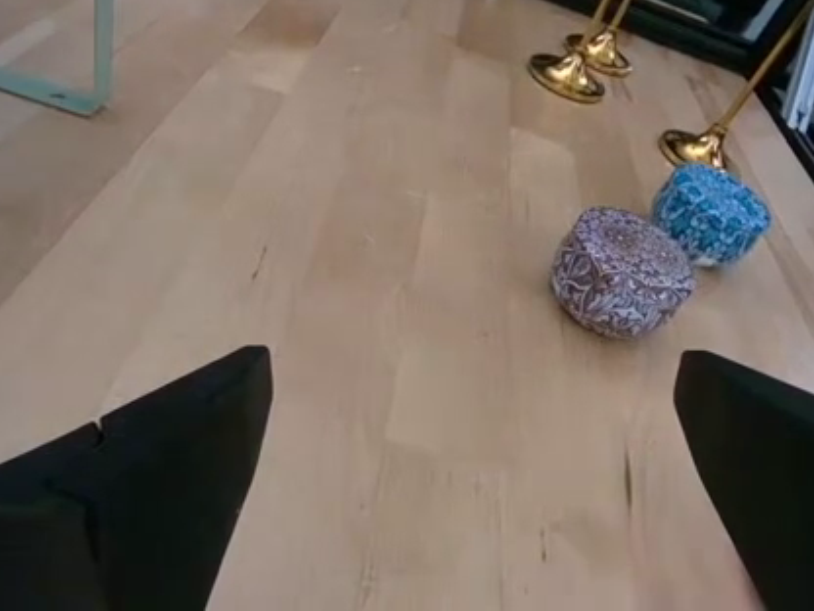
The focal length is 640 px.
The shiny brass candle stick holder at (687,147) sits 45 cm from the gripper's fingertips.
